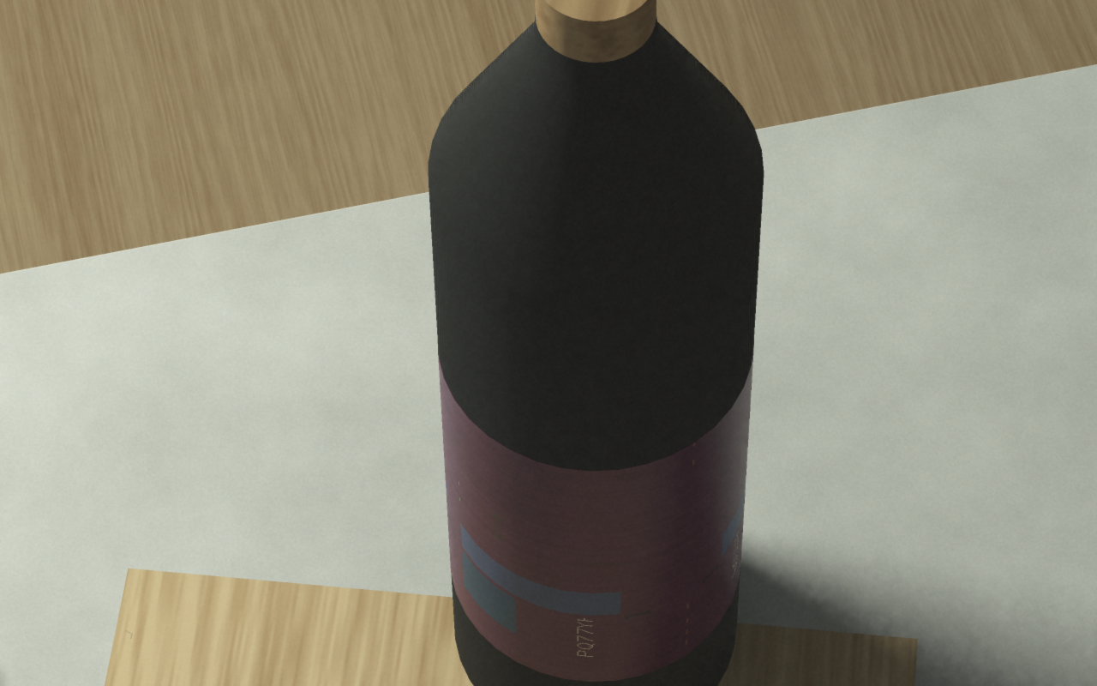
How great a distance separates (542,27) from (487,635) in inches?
10.18

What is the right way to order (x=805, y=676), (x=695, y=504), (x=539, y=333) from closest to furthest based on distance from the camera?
1. (x=539, y=333)
2. (x=695, y=504)
3. (x=805, y=676)

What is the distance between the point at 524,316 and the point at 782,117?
130.9 cm

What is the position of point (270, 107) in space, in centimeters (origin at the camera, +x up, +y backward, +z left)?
(14.0, -229.6, 16.6)

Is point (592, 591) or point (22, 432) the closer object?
point (592, 591)

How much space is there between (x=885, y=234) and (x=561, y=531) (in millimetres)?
252

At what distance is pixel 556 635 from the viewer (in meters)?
1.121

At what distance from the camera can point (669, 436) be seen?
1040 millimetres

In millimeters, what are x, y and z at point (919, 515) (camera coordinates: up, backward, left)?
(-55, -1219, -117)

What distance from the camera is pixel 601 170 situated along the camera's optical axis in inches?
37.97

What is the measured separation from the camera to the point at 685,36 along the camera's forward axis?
2.324 meters

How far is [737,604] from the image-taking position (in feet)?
3.865

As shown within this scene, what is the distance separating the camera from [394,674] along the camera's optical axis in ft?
3.898

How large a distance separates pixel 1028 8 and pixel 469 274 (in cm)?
138.6

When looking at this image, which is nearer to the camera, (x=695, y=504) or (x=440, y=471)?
(x=695, y=504)

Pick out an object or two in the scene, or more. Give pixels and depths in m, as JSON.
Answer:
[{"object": "bottle", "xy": [596, 352], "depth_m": 0.999}]

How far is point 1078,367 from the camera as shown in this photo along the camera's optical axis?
125.1 centimetres

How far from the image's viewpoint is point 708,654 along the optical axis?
115.9cm
